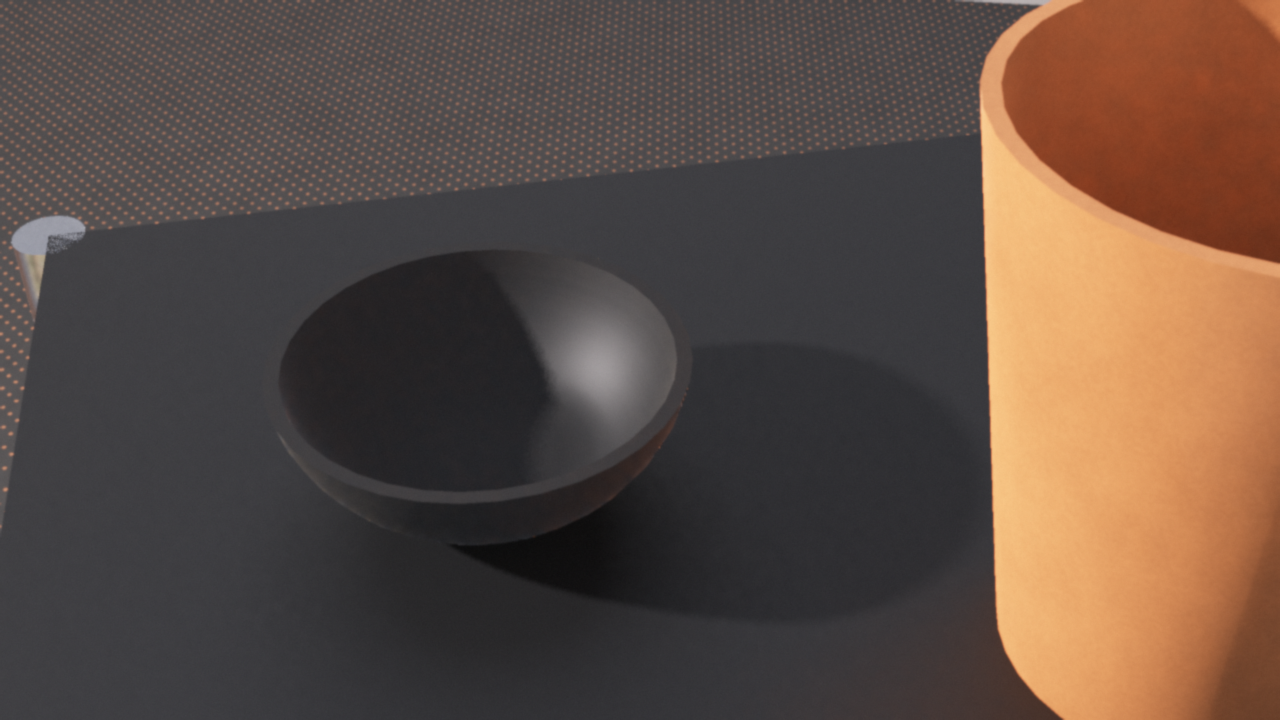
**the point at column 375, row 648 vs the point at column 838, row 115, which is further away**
point at column 838, row 115

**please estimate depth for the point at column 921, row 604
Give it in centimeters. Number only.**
31.8

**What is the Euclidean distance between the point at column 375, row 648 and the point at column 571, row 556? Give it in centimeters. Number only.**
4.1

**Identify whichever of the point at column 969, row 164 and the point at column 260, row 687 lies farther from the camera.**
point at column 969, row 164

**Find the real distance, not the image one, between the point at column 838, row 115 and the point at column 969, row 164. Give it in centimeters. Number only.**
210.8

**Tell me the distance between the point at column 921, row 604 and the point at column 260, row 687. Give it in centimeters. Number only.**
11.9

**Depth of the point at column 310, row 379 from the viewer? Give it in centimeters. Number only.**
34.4

